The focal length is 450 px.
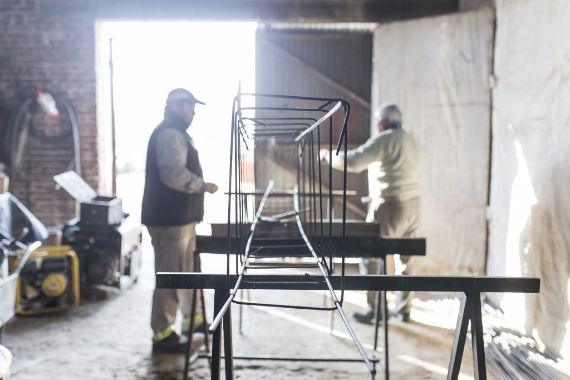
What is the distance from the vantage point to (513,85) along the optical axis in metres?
3.27

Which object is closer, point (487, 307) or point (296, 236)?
point (296, 236)

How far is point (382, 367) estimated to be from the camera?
2533 mm

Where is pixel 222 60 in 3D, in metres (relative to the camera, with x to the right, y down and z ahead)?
(-1.37, -2.84, 9.77)

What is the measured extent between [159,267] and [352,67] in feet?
13.1

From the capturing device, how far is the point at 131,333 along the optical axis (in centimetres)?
318

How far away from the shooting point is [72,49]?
15.2 ft

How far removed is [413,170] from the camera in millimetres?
3447

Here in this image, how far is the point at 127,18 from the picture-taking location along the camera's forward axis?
15.1ft

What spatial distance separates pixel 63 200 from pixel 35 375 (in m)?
2.57

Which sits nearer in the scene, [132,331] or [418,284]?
[418,284]

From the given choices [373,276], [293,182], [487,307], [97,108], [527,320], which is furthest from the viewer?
[293,182]

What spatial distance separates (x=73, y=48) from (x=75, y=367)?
335cm

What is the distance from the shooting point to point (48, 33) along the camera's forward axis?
4.62 metres

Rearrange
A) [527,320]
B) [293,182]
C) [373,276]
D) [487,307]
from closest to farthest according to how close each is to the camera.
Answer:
[373,276] < [527,320] < [487,307] < [293,182]

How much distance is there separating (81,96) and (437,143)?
3.62 meters

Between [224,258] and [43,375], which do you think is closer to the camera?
[43,375]

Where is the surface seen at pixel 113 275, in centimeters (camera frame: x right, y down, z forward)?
(-149, 74, 387)

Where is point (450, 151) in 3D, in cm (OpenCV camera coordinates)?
(152, -35, 411)

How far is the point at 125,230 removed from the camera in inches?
156

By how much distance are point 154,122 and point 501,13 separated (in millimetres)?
10340

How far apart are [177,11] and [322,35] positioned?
199 cm

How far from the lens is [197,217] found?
9.82ft
